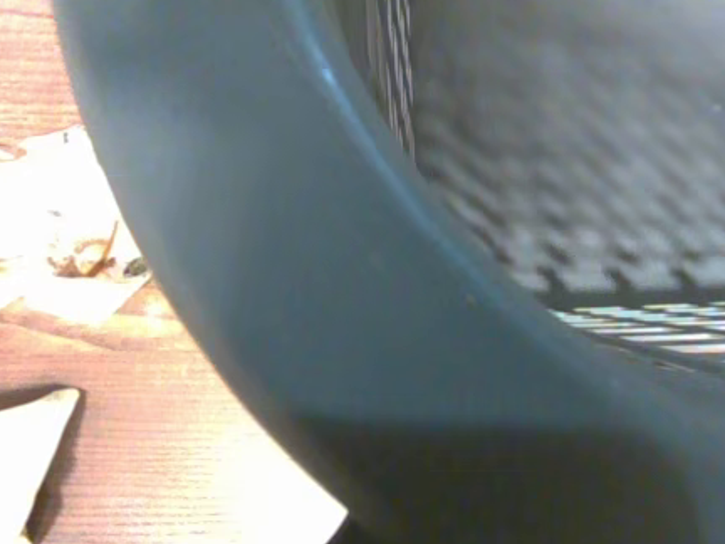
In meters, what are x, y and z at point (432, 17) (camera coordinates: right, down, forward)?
(0.039, -0.143, 0.300)

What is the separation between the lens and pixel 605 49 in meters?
0.30

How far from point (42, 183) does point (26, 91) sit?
56 millimetres

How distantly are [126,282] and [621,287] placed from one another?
27.1 cm

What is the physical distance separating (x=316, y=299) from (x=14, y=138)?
13.64 inches

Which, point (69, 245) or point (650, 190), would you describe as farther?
point (69, 245)

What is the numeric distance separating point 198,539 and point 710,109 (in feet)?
1.22

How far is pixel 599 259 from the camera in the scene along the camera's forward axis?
284 millimetres

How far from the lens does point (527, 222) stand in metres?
0.29

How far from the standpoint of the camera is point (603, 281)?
0.924 ft

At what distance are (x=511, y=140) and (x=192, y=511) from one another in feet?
0.87

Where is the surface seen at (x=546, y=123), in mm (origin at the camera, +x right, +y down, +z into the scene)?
(103, -84, 294)

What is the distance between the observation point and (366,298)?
5.2 cm

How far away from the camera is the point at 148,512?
0.999 ft

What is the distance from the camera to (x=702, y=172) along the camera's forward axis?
28.7 cm

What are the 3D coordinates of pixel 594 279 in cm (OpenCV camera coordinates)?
(12.6, 0.4, 28.2)

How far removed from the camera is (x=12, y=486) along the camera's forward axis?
27.6cm

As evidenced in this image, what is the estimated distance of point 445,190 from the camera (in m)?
0.29

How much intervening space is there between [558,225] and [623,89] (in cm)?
9.1

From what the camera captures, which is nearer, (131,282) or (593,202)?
(593,202)

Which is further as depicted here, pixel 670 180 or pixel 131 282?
pixel 131 282
